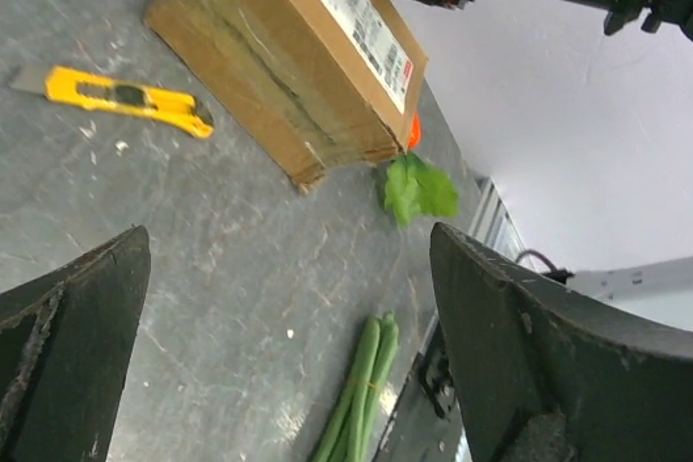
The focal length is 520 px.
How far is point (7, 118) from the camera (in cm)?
29.9
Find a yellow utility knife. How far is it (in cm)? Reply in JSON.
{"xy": [91, 91], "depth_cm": 33.5}
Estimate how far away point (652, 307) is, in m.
0.45
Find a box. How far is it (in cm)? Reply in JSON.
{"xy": [306, 51], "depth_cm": 36.8}
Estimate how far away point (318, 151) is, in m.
0.44
